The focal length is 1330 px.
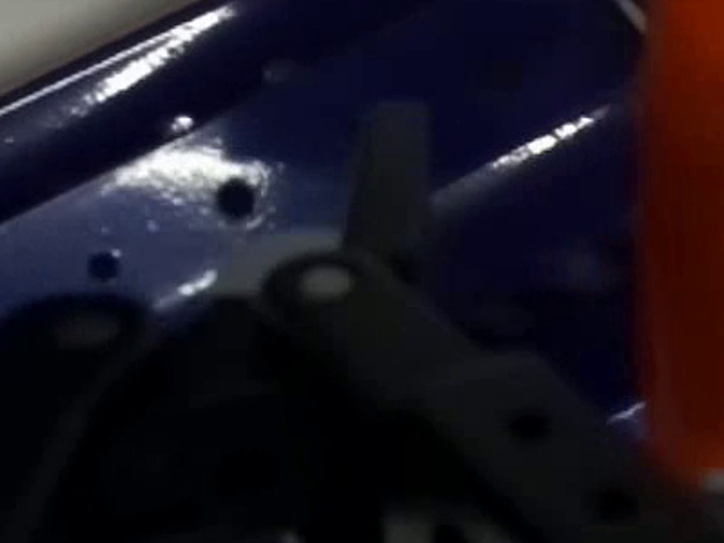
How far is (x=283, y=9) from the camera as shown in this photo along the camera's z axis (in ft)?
0.786

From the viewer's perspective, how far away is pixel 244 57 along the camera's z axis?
9.48 inches

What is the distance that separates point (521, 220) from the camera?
20.0 centimetres

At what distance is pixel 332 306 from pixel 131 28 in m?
0.161

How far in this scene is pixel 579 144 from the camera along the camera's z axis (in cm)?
19.9

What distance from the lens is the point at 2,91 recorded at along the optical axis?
0.885ft

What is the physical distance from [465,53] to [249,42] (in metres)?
0.052

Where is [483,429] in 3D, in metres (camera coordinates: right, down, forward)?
(0.008, 0.011, 0.093)

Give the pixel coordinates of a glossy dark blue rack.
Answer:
[31, 280]

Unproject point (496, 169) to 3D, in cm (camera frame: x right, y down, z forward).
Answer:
(2.0, -1.5, 20.1)

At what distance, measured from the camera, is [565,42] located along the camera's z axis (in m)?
0.201

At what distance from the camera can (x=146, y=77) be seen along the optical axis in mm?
242

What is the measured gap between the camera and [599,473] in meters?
0.087

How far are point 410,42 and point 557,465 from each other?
126 mm
